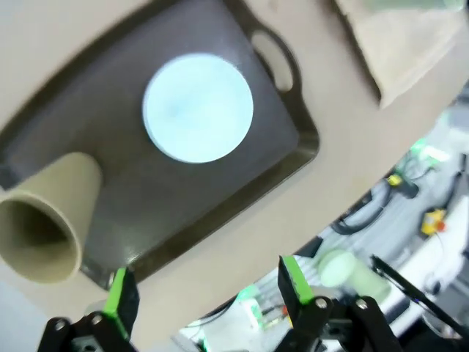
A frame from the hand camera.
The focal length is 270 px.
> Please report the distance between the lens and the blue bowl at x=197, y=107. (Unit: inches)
It's 10.5 in away.
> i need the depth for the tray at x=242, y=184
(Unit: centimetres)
About 37.4 cm from the camera.
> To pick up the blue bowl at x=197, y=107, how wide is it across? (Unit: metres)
About 0.117 m, judging by the image.
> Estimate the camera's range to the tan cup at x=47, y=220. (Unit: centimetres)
Approximately 24.1 cm.
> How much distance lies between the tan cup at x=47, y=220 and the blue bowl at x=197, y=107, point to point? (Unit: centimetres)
20.5 cm
